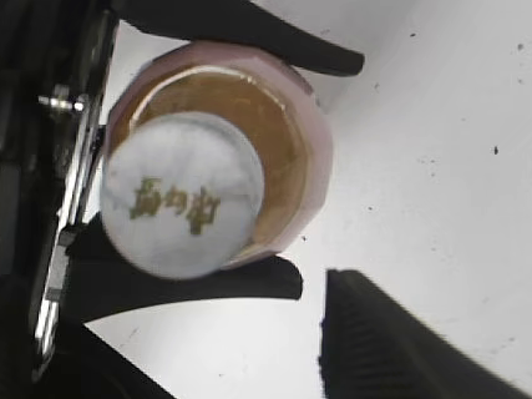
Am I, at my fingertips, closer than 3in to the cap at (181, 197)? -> Yes.
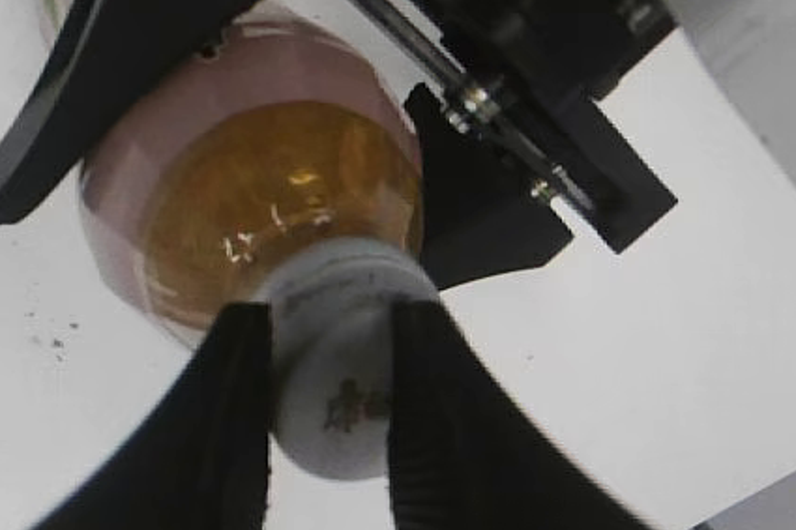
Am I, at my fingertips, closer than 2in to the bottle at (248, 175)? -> Yes.
